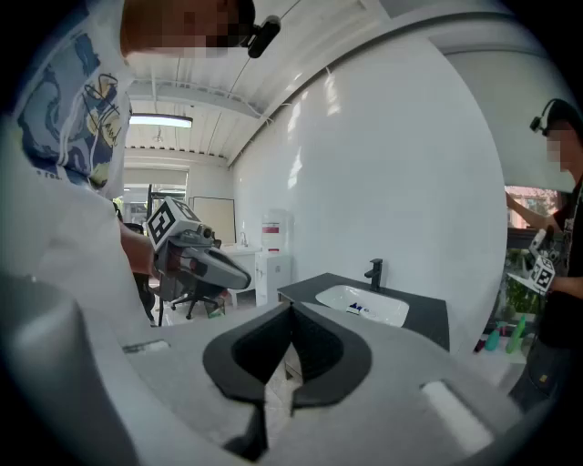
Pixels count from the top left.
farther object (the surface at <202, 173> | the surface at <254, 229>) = surface at <202, 173>
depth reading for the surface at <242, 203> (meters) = 2.60
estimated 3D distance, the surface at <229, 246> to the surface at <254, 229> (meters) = 0.61
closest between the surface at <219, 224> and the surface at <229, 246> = surface at <229, 246>
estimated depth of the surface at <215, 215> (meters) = 2.87
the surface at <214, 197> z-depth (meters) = 2.98
